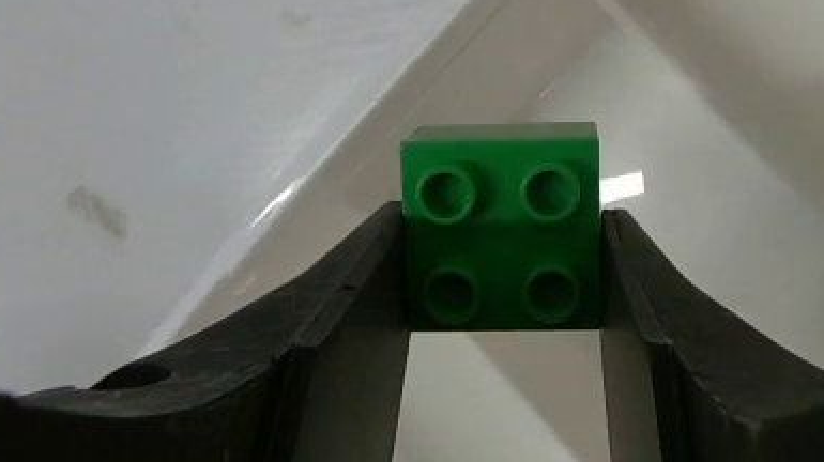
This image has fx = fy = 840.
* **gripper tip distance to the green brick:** 0.8 in
